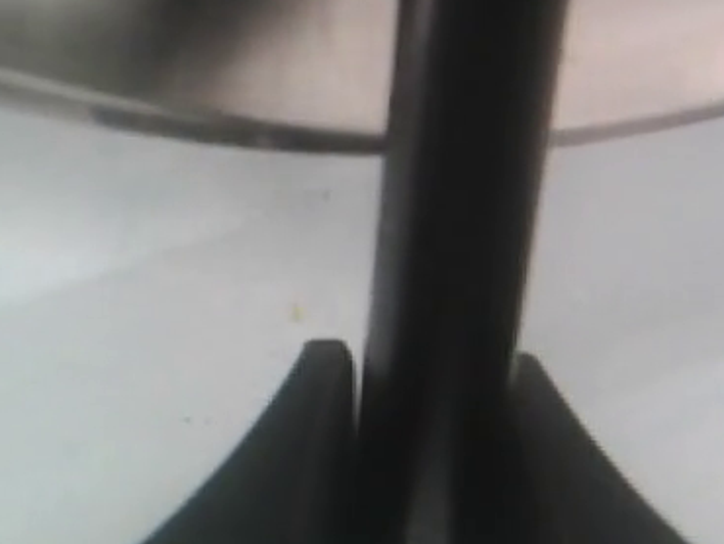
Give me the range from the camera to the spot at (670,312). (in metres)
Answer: around 0.165 metres
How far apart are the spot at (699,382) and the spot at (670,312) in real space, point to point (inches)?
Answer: around 1.1 inches
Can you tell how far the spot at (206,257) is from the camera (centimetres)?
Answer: around 12.5 centimetres
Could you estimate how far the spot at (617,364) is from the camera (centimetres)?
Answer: around 17.2 centimetres
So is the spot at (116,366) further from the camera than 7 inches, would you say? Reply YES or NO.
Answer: NO
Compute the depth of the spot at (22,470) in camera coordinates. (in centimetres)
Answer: around 14.6 centimetres
